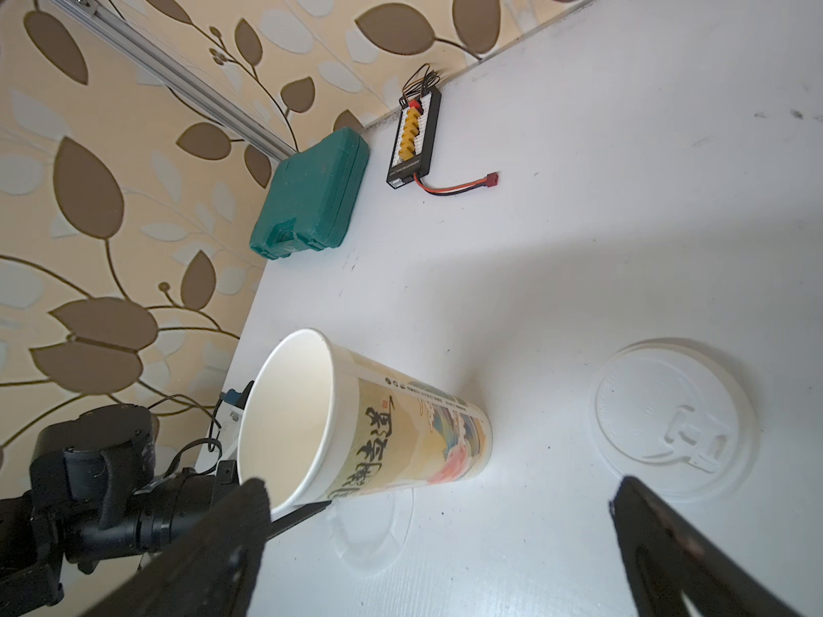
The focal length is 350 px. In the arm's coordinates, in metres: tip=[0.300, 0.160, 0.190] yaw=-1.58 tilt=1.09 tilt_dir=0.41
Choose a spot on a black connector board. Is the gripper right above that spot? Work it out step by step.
Black connector board: pixel (418, 165)
Where the gripper would land: (608, 501)
Offset right in the picture: about -0.150 m
Offset up in the picture: about 0.359 m
Picture right, in the arm's axes = (cos(yaw), sin(yaw)) = (cos(-1.58), sin(-1.58)) = (-0.009, -1.000)
Picture up, in the arm's axes = (-sin(yaw), cos(yaw)) = (1.000, -0.009)
Move = offset right * picture right + offset up * picture up = -0.150 * (-0.009, -1.000) + 0.359 * (1.000, -0.009) = (0.360, 0.147) m
Target = tip + move = (0.300, 0.160) + (0.360, 0.147) = (0.660, 0.307) m
Length of the move = sqrt(0.360^2 + 0.147^2) = 0.389 m
Lined up (within 0.02 m)? 0.389 >= 0.02, so no
